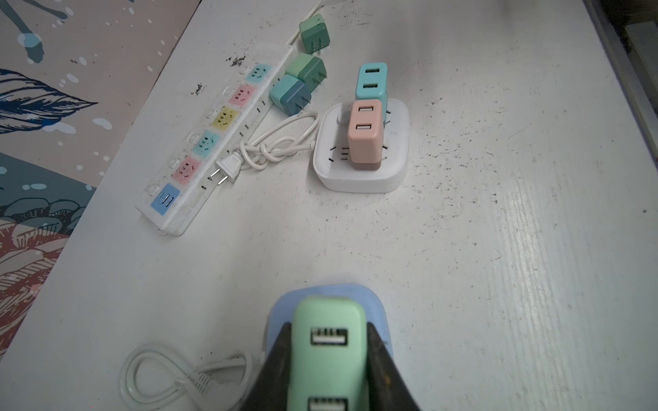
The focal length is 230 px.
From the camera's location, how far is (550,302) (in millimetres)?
170

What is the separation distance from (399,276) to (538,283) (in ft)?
0.335

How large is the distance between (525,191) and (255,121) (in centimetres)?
32.3

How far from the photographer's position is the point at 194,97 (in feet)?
1.404

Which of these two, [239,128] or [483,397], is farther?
[239,128]

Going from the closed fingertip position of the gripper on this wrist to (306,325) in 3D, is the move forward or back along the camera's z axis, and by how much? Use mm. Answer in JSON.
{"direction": "back", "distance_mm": 17}

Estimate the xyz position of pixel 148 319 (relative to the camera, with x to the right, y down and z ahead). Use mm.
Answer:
(-208, 130, 267)

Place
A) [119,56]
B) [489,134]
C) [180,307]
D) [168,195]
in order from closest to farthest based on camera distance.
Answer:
1. [489,134]
2. [180,307]
3. [168,195]
4. [119,56]

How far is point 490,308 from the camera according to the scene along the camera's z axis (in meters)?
0.179

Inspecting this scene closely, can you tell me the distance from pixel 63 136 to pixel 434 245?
0.604 m

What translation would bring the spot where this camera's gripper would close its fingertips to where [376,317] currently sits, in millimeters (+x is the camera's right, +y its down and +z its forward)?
(37, 31, 80)

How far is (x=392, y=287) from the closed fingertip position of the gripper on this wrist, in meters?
0.127

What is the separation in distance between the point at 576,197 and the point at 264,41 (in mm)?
491

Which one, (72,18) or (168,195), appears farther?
(72,18)

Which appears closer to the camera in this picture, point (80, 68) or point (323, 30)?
point (323, 30)

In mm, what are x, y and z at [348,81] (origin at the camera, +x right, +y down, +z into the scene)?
(29, -157, 326)

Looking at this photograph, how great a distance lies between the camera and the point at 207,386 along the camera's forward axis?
206 millimetres

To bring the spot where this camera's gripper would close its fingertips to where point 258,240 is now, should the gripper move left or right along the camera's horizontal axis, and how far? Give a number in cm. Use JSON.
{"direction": "left", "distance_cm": 7.9}

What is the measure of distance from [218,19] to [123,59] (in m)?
0.215

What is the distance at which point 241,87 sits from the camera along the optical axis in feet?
1.126

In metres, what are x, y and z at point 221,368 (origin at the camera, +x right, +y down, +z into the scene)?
(-0.098, 0.146, 0.214)

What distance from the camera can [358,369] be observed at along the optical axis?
0.074 metres

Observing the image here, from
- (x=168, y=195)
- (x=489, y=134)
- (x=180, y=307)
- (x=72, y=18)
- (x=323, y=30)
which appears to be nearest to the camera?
(x=489, y=134)

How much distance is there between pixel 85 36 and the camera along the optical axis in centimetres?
42.6

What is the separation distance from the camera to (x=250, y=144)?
1.011 feet

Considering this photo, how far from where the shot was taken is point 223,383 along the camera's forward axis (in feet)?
0.670

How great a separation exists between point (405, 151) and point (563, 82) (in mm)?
178
